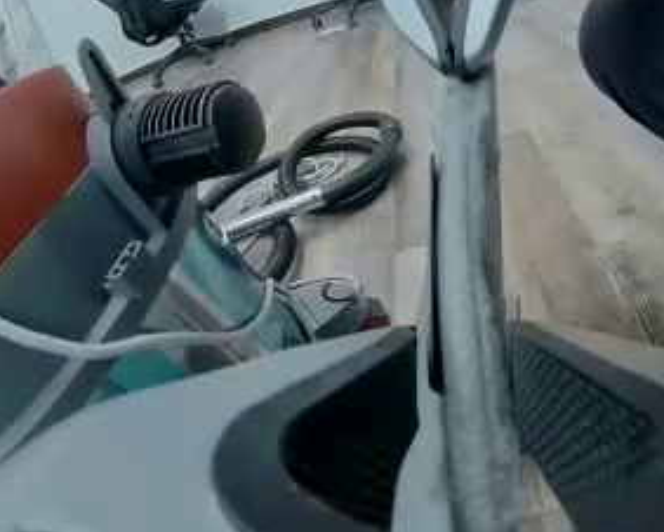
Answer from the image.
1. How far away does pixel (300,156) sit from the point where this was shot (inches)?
Roughly 32.2 inches.
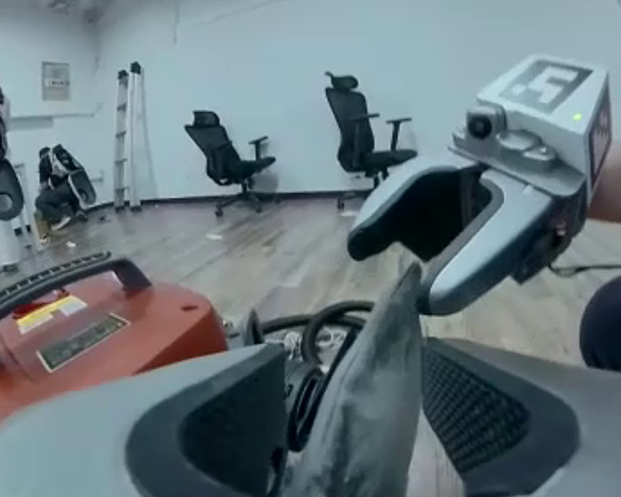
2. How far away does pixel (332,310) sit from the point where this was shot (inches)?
Roughly 32.6 inches.
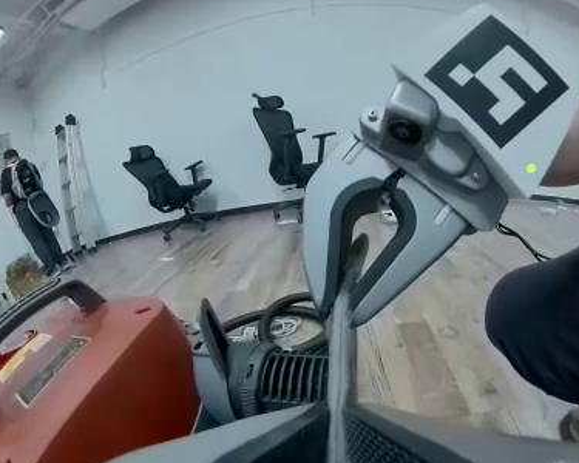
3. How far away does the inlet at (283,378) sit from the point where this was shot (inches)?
Roughly 4.9 inches.
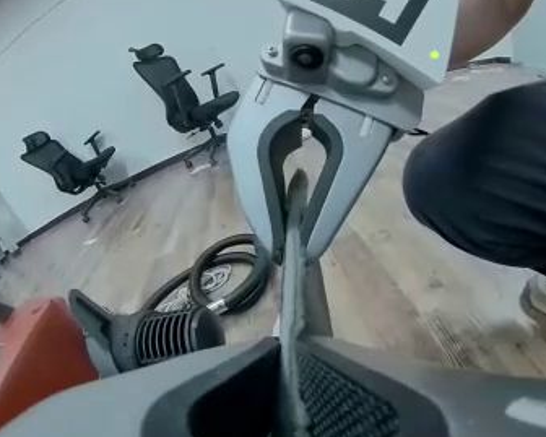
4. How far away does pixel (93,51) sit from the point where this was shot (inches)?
Roughly 76.0 inches.
